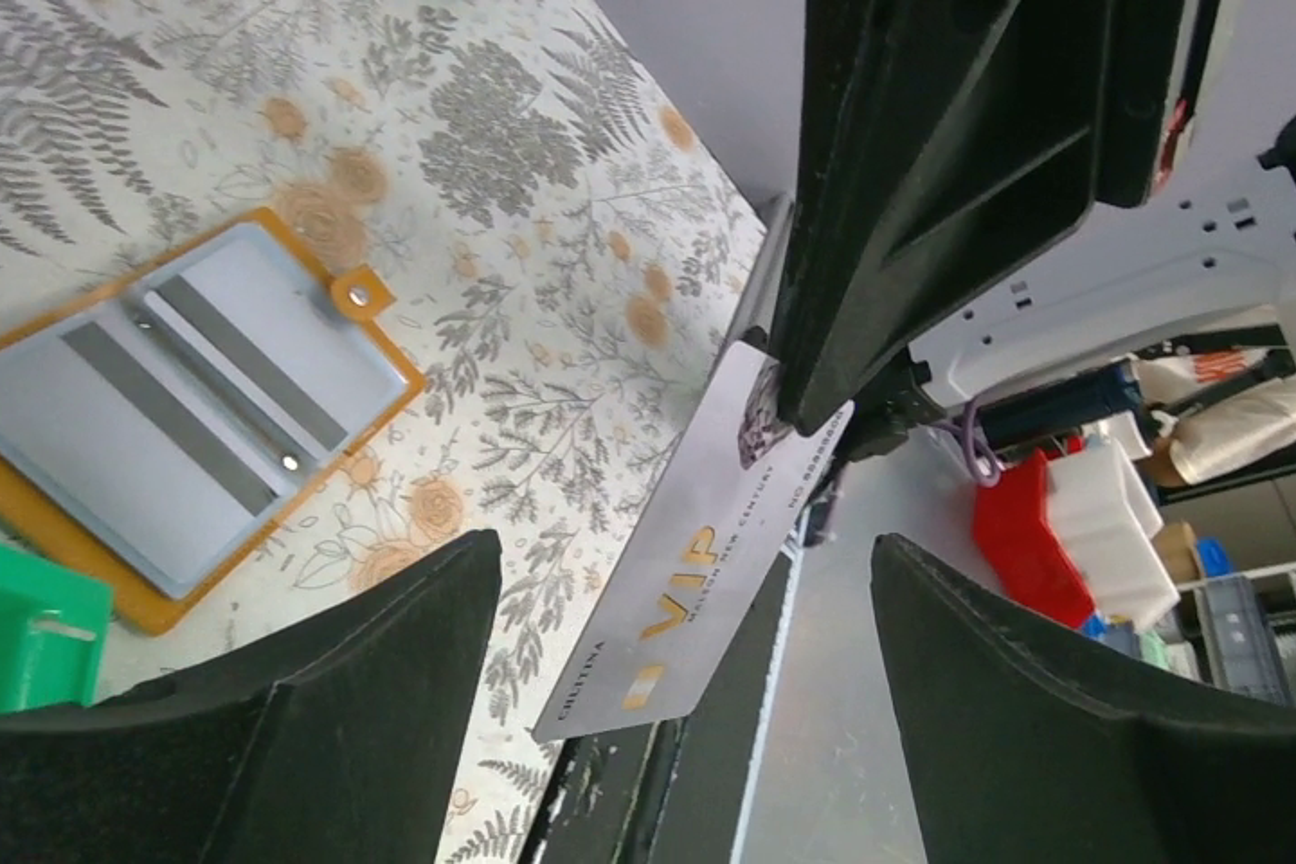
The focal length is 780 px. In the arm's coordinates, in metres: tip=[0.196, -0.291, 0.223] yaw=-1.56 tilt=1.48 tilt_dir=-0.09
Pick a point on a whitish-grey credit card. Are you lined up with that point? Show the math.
Whitish-grey credit card: pixel (742, 472)
Spot straight below the gripper: (680, 540)
Gap right in the picture ≈ 0.007 m
Gap up in the picture ≈ 0.014 m
Picture right, in the arm's axes = (cos(yaw), sin(yaw)) = (cos(-1.56), sin(-1.56)) = (0.011, -1.000)
Picture up, in the arm's axes = (-sin(yaw), cos(yaw)) = (1.000, 0.011)
Move = gap right * picture right + gap up * picture up = 0.007 * (0.011, -1.000) + 0.014 * (1.000, 0.011) = (0.014, -0.007) m
Goal = tip + move = (0.196, -0.291) + (0.014, -0.007) = (0.210, -0.298) m
Distance to move = sqrt(0.014^2 + (-0.007)^2) = 0.016 m
Lined up (within 0.02 m)? 0.016 < 0.02, so yes
